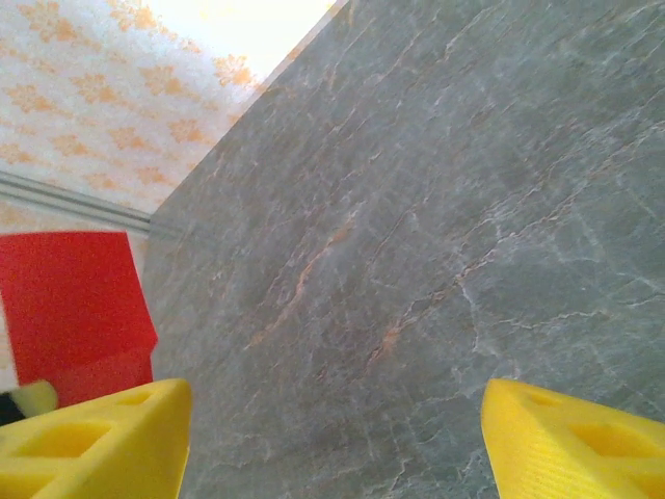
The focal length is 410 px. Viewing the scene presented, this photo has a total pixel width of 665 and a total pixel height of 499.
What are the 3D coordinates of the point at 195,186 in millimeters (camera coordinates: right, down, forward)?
(-214, -90, 616)

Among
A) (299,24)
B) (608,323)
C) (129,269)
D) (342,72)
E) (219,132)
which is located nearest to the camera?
(608,323)

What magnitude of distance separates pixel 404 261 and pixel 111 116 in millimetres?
512

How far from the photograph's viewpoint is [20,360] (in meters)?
0.25

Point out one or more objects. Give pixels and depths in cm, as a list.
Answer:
- red paper (78, 303): 28.9 cm

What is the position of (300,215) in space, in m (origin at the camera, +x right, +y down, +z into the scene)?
(-0.033, -0.028, 0.379)

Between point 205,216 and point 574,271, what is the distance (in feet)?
1.55

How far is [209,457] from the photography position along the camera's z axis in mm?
397

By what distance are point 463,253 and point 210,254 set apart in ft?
1.19

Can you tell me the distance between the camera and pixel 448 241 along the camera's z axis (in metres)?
0.25

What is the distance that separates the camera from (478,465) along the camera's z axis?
0.667ft

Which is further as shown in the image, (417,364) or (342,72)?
(342,72)

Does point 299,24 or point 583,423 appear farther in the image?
point 299,24

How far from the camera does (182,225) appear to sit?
619mm

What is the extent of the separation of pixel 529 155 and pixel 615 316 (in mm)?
95

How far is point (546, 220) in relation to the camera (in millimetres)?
208

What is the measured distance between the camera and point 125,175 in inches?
27.48

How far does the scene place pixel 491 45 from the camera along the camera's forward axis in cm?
26.0
